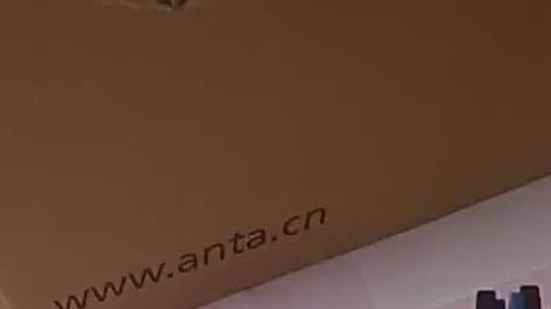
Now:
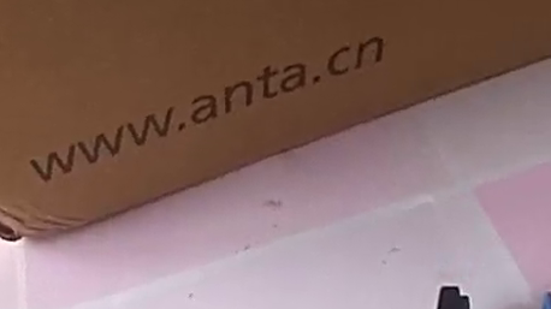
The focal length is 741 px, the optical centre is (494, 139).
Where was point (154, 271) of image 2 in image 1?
out of view
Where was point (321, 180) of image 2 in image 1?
out of view
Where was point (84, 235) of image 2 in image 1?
out of view
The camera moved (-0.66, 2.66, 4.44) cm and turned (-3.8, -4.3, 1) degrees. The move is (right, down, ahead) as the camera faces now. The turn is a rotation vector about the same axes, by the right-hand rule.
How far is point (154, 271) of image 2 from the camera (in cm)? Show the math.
In image 1: out of view, so can't triangulate
Depth ≈ 13.5 cm
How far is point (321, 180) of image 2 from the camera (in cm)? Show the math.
In image 1: out of view, so can't triangulate
Depth ≈ 15.3 cm
